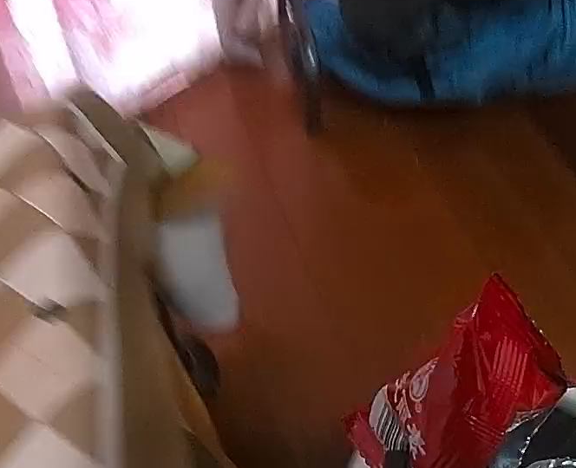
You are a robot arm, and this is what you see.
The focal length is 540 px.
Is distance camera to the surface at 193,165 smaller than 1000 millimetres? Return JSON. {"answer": true}
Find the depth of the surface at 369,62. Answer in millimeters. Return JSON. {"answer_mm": 828}
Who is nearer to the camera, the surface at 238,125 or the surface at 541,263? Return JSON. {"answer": "surface at 541,263"}
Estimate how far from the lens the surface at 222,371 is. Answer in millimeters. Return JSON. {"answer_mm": 693}
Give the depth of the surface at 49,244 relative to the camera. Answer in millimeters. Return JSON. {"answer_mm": 292}
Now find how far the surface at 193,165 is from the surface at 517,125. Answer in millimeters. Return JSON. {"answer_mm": 647}
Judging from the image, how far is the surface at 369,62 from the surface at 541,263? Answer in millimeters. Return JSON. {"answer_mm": 418}
